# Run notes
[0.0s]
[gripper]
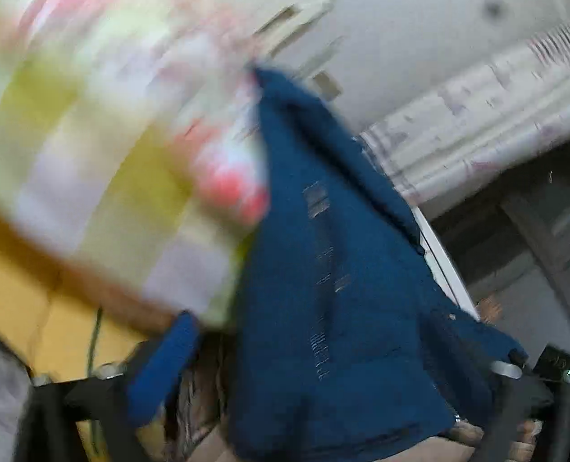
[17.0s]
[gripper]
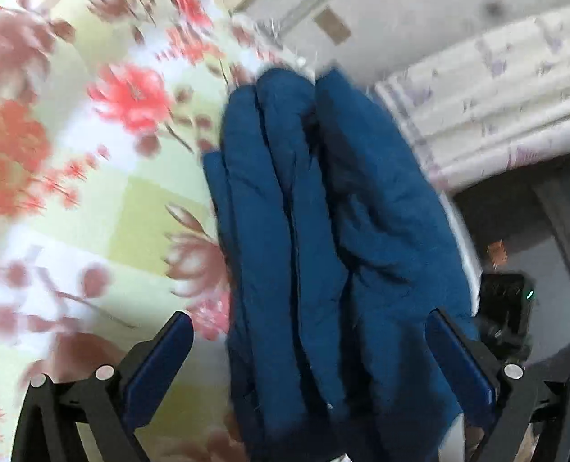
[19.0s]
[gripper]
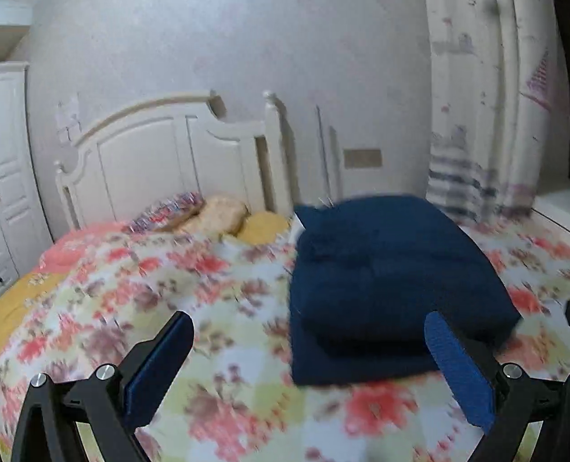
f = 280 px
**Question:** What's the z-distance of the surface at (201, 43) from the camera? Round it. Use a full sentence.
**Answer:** The depth of the surface at (201, 43) is 111cm.

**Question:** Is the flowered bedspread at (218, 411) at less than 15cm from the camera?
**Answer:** no

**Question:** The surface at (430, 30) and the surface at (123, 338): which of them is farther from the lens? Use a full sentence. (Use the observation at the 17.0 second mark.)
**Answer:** Comparing the surface at (430, 30) with the surface at (123, 338), the object at greater depth is the surface at (430, 30).

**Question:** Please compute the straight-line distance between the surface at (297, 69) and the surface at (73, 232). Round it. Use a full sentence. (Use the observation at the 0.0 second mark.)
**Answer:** A straight line from the surface at (297, 69) to the surface at (73, 232) would be 144cm long.

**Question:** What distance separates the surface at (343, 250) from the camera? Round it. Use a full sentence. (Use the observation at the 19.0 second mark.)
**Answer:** The surface at (343, 250) is at a depth of 33cm.

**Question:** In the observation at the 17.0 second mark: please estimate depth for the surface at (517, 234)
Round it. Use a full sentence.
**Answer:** Seen from the camera, the surface at (517, 234) lies at a depth of 107cm.

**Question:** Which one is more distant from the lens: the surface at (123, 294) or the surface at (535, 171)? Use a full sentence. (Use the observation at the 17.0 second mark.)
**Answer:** Comparing how far the surface at (123, 294) and the surface at (535, 171) are from the camera, the farther is the surface at (535, 171).

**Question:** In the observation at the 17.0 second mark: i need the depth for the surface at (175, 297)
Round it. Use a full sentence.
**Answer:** From where the picture was taken, the surface at (175, 297) is about 15cm away.

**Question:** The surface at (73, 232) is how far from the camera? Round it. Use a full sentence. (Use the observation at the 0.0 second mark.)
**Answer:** From the lens, the surface at (73, 232) is about 13cm away.

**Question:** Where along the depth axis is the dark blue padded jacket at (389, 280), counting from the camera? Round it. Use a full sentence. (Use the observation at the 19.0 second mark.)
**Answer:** The dark blue padded jacket at (389, 280) sits 26cm from the camera.

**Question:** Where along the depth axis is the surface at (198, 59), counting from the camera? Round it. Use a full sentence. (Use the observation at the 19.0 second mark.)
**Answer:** The surface at (198, 59) is at a depth of 114cm.

